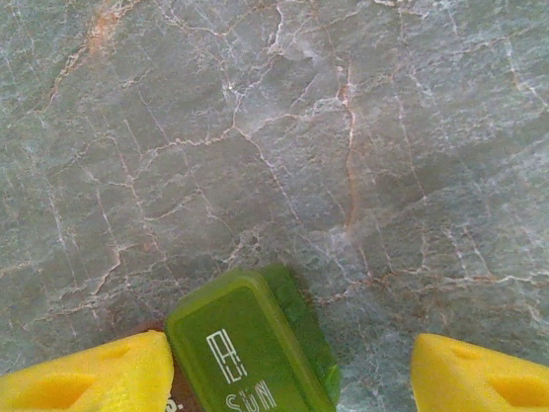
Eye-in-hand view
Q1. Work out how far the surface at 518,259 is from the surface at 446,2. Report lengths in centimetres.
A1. 6.3

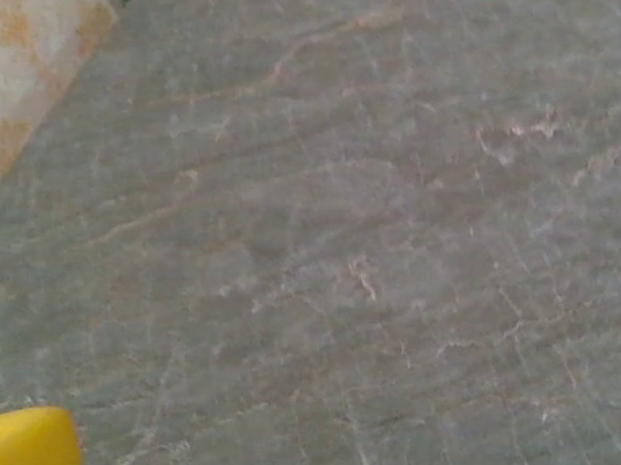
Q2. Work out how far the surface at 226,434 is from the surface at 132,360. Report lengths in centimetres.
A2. 5.7

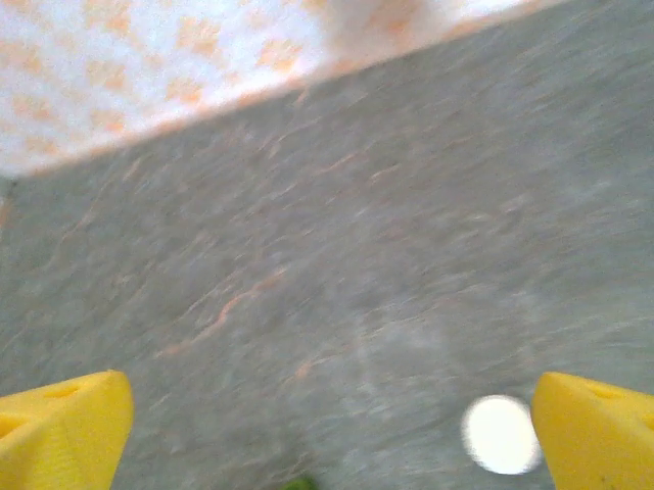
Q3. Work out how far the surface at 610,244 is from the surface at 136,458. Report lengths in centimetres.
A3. 49.2

